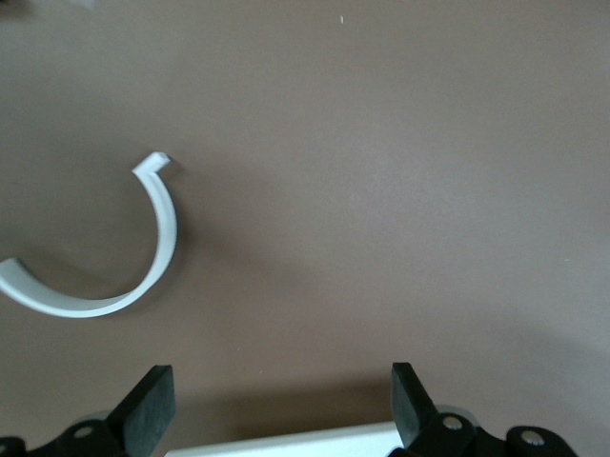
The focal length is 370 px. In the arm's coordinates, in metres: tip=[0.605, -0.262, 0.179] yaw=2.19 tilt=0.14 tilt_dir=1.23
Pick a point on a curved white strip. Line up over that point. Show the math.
Curved white strip: pixel (153, 278)
Going straight down, the gripper lands at: (281, 258)
Gap right in the picture: about -0.116 m
Gap up in the picture: about -0.011 m
Picture right, in the arm's axes = (cos(yaw), sin(yaw)) = (cos(2.19), sin(2.19)) = (-0.580, 0.814)
Picture up, in the arm's axes = (-sin(yaw), cos(yaw)) = (-0.814, -0.580)
Move = gap right * picture right + gap up * picture up = -0.116 * (-0.580, 0.814) + (-0.011) * (-0.814, -0.580) = (0.076, -0.088) m
Target = tip + move = (0.605, -0.262) + (0.076, -0.088) = (0.681, -0.350) m
Length of the move = sqrt(0.076^2 + (-0.088)^2) = 0.116 m
Already lined up (within 0.02 m)? 0.116 >= 0.02, so no
